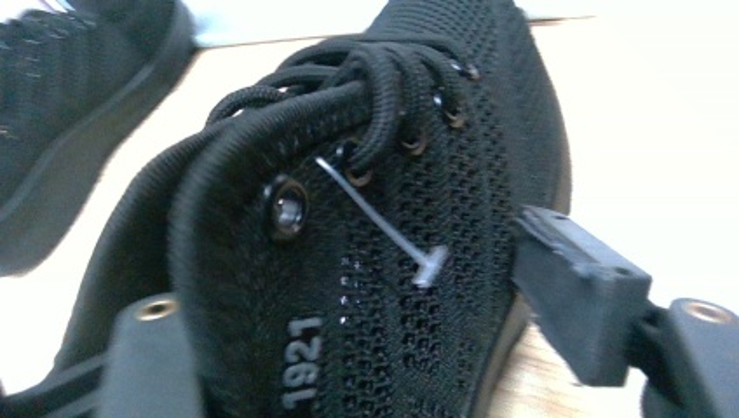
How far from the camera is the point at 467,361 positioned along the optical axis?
8.2 centimetres

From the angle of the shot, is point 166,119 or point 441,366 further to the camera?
point 166,119

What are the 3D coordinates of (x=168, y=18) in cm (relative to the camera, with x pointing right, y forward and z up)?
(-17.0, 31.9, 16.1)

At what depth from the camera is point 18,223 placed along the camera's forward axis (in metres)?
0.249

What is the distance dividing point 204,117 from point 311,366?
0.867 ft

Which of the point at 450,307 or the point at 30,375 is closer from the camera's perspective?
the point at 450,307

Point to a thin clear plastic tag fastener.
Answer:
(384, 230)

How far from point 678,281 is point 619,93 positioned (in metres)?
0.083

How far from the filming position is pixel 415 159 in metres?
0.087

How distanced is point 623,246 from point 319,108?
120 mm

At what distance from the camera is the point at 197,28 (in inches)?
14.53

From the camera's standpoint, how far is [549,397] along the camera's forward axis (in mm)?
118

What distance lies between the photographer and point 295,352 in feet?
0.215

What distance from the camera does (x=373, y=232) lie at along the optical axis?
8.3 cm

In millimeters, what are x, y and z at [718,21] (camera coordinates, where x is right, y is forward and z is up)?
(147, 158, 78)

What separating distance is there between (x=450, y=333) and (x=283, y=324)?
0.119 ft

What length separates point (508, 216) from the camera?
89 mm

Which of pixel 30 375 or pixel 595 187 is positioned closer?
pixel 595 187
